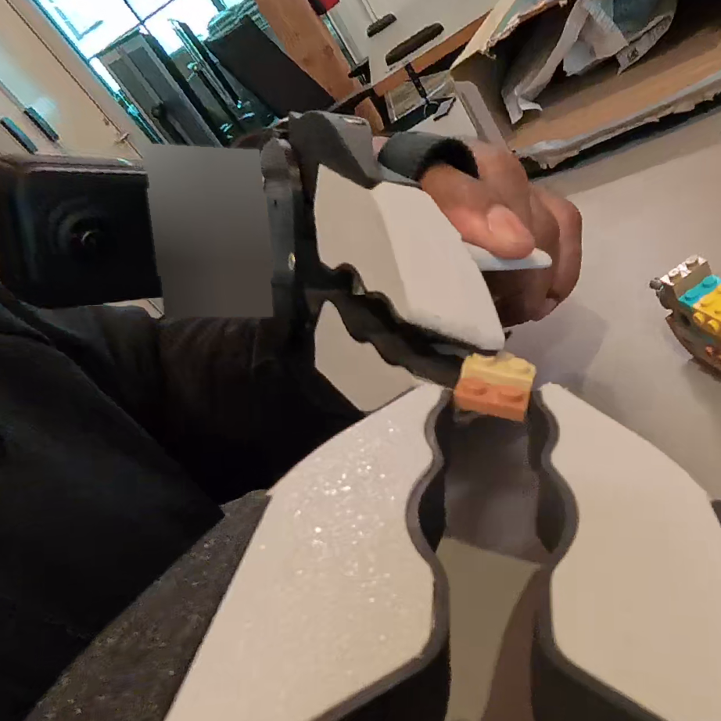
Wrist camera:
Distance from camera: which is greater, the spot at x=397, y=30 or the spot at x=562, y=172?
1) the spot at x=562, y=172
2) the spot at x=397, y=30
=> 2
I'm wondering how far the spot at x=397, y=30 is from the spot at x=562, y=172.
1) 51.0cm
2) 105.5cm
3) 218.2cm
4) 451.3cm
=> 3
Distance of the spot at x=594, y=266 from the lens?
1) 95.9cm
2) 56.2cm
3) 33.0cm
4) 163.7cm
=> 3
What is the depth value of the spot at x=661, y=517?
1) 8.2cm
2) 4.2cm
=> 1
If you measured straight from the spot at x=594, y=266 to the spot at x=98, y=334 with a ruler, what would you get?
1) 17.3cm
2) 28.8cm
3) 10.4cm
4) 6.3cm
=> 2
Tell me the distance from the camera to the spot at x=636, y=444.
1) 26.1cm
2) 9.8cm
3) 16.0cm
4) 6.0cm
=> 2
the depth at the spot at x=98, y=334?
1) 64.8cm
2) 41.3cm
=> 2
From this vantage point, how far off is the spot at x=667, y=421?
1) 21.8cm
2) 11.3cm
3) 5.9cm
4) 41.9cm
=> 1
